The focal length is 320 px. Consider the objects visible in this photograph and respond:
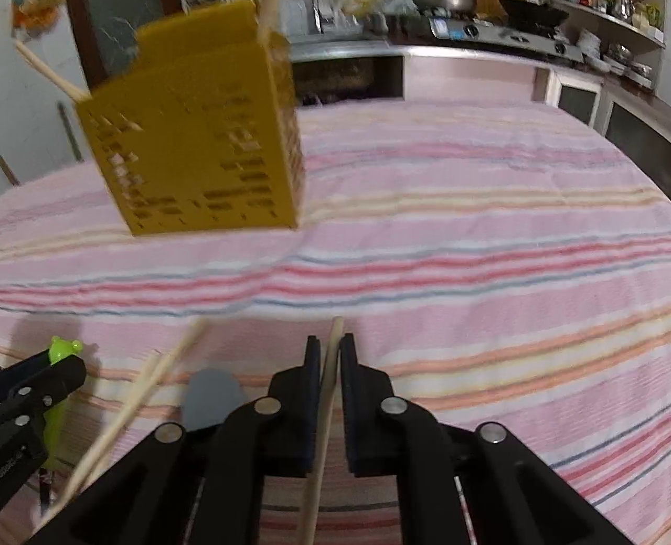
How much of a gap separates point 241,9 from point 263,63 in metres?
0.09

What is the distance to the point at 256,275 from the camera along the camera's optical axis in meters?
0.19

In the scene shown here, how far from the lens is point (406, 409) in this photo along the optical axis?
0.07 m

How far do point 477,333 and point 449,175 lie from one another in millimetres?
150

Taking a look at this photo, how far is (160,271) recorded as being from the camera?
206 mm

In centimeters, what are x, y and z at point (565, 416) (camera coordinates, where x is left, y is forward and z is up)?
(-11.3, 11.7, -7.2)

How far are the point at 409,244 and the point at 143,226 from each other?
21.0 cm

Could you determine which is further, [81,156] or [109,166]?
[81,156]

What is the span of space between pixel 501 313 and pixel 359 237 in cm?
10.2

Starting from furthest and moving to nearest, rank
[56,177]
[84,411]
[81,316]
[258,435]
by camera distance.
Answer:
[56,177] > [81,316] > [84,411] > [258,435]

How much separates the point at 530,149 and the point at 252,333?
31.9 cm

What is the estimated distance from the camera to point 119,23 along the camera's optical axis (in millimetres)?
919

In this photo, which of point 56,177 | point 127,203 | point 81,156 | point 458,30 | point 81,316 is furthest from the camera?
point 81,156

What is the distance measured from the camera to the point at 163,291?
19.3 cm

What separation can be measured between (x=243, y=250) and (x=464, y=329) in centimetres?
14.8

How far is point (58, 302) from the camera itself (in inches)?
7.55

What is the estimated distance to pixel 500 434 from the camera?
0.06 meters

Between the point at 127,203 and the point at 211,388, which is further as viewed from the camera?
the point at 127,203

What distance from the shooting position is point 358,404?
0.08 metres

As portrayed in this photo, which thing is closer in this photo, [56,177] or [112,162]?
[112,162]

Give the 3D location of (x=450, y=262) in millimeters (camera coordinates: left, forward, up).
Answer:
(-71, 191, 6)

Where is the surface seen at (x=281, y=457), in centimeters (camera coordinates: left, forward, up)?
(1.2, 6.4, -4.2)

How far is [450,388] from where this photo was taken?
0.14m
